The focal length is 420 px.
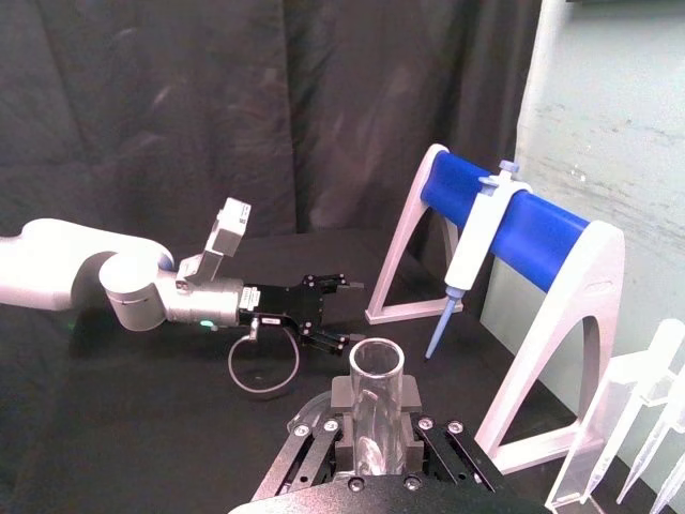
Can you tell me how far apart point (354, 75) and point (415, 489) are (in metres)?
0.83

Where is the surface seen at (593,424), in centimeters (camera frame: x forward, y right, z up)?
(34.8, 21.0, -13.9)

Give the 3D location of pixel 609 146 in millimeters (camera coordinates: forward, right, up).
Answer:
(727, 466, 195)

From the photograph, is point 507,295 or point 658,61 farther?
point 507,295

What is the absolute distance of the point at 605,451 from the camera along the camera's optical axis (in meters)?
0.36

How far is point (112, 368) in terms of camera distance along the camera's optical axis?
0.55 metres

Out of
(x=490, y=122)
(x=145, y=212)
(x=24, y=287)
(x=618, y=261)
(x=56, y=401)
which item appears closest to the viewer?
(x=618, y=261)

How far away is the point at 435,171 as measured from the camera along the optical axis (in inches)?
22.00

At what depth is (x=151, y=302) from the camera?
1.544ft

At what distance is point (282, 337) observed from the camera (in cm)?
61.7

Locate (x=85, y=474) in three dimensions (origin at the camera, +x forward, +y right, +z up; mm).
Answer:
(420, -258, -219)

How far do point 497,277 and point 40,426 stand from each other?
98.3cm

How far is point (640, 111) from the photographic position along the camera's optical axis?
0.67 metres

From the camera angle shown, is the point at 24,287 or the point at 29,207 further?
the point at 29,207

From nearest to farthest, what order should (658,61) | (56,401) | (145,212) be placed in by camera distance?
(56,401), (658,61), (145,212)

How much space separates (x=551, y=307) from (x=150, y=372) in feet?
1.58

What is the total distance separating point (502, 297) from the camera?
1.09 metres

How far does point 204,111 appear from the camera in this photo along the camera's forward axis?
0.78 m

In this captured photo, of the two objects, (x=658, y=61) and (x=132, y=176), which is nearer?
(x=658, y=61)

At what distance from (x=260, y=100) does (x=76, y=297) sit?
0.49m

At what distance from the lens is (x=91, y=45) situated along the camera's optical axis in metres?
0.69

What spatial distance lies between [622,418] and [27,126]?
3.060ft

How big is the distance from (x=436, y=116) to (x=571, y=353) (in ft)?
1.90
